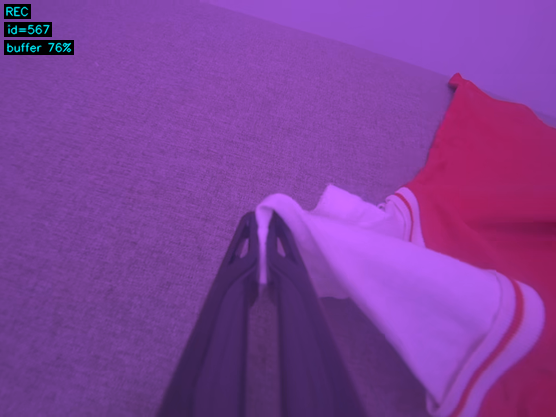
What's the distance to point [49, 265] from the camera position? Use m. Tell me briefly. About 0.12 meters from the camera.
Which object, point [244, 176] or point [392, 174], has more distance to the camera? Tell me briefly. Farther: point [392, 174]
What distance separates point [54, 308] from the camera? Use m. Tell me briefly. Looks like 0.11 meters.
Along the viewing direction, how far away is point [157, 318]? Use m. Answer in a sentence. Its depth is about 0.12 meters.
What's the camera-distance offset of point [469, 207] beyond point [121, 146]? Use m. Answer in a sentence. Point [469, 207] sits 0.03 meters further back.
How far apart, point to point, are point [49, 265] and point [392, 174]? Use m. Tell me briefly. Approximately 0.20 meters.
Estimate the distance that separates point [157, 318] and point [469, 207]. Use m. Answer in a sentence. It comes to 0.20 meters.
